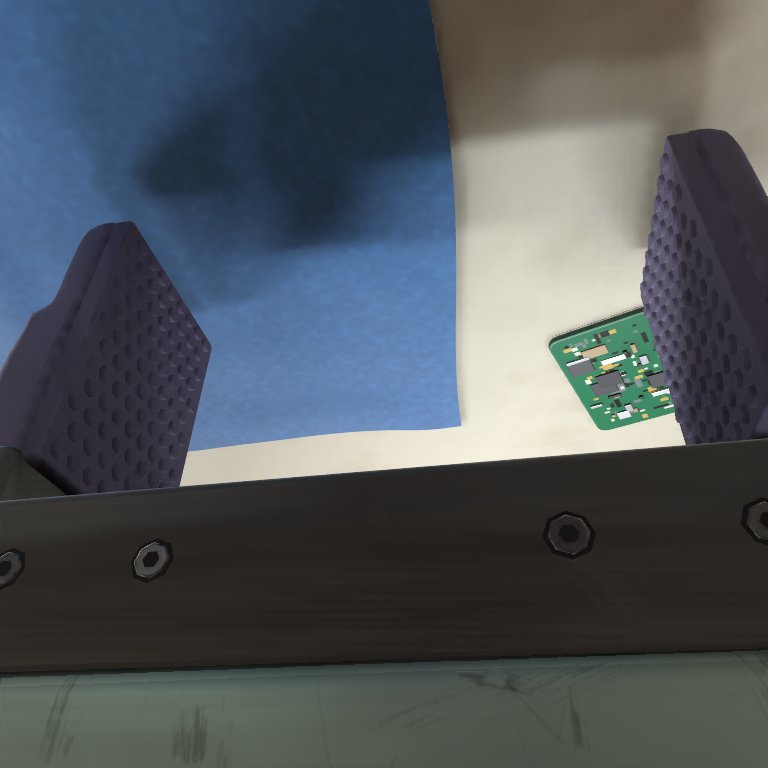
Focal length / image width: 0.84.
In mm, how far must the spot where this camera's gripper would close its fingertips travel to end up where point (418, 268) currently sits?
12

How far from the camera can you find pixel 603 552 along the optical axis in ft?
0.197

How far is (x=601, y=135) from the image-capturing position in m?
0.116

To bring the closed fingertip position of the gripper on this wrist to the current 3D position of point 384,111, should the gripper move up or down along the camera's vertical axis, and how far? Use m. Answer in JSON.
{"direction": "up", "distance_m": 0.022}

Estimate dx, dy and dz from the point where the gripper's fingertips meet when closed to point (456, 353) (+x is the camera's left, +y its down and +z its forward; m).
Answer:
(-0.015, 0.017, 0.036)

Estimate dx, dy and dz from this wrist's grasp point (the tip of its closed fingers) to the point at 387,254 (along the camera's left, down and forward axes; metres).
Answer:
(0.002, -0.003, 0.009)

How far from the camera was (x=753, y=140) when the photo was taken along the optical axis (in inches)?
4.57

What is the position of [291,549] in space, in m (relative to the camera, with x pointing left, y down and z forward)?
(0.010, 0.017, 0.067)

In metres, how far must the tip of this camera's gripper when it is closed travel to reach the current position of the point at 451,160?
0.021

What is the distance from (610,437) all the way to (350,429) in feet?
0.257

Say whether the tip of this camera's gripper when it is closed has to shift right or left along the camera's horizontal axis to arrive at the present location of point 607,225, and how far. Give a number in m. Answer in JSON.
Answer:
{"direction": "right", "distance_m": 0.042}

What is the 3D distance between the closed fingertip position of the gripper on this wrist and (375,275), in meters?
0.014

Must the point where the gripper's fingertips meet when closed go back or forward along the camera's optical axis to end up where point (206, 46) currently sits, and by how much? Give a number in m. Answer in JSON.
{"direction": "back", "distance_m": 0.025}

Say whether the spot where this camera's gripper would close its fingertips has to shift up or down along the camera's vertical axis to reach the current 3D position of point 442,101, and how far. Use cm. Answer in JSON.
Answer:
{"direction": "up", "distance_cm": 2.3}

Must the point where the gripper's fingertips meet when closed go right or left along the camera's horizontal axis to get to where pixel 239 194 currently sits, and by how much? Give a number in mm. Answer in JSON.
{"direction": "left", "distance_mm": 31}

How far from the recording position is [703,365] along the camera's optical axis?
97mm

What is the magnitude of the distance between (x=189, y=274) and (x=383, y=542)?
0.098 meters

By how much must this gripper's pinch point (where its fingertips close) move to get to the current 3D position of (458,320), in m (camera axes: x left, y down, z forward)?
(-0.015, 0.010, 0.026)

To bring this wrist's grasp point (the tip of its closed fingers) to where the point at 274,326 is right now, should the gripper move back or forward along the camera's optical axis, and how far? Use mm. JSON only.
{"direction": "forward", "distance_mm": 28}

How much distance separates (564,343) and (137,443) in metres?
0.100
